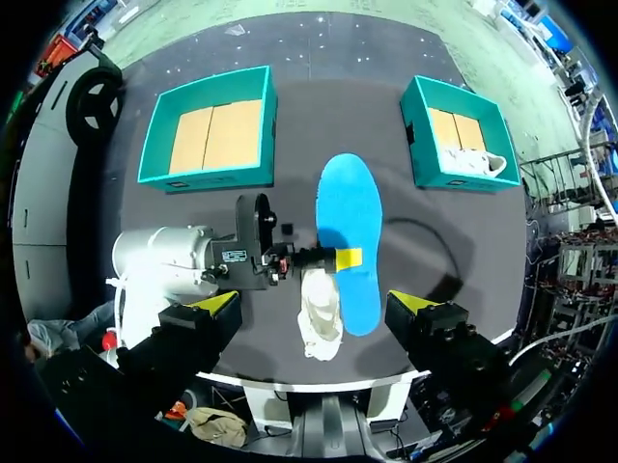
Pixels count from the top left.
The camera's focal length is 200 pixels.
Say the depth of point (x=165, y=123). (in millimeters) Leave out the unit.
474
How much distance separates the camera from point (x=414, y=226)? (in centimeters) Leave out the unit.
52
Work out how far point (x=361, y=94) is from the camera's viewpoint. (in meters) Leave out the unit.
0.55
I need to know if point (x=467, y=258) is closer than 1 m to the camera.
Yep
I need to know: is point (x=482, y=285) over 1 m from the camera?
Nope
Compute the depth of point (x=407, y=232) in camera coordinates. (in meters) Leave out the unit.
0.52
